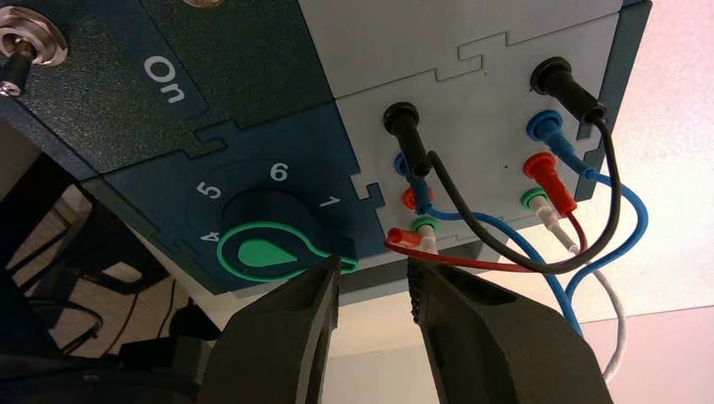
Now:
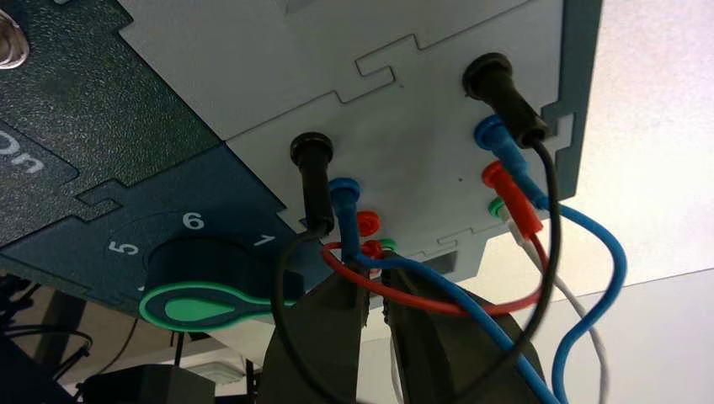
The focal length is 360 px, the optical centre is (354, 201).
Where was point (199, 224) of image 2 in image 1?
[282, 176]
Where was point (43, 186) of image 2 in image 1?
[173, 116]
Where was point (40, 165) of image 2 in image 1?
[181, 96]
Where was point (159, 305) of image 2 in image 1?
[234, 245]
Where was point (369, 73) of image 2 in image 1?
[465, 58]
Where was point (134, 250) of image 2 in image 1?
[216, 194]
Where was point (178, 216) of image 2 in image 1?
[268, 165]
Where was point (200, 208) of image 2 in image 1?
[289, 160]
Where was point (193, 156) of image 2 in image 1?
[305, 108]
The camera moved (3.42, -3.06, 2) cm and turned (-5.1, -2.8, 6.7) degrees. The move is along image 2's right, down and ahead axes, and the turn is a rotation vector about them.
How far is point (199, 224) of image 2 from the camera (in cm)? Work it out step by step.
Match in image 1: (282, 176)
Lens distortion: small
Corrected for the turn = (282, 176) rotated by (5.1, 2.8, -6.7) degrees = (295, 152)
Parallax in x = 295 - 199 = 96 px
Pixels from centre = 295 - 354 = -59 px
Depth = (focal length * move right - pixels from centre * move ahead) / parallax = (360 * 3.42 - (-59) * 2) / 96 = (1231.2 - (-118)) / 96 = 1349.2 / 96 = 14.1 cm
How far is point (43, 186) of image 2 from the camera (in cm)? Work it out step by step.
Match in image 1: (173, 116)
Lens distortion: small
Corrected for the turn = (173, 116) rotated by (5.1, 2.8, -6.7) degrees = (180, 105)
Parallax in x = 180 - 43 = 137 px
Pixels from centre = 180 - 354 = -174 px
Depth = (focal length * move right - pixels from centre * move ahead) / parallax = (360 * 3.42 - (-174) * 2) / 137 = (1231.2 - (-348)) / 137 = 1579.2 / 137 = 11.5 cm
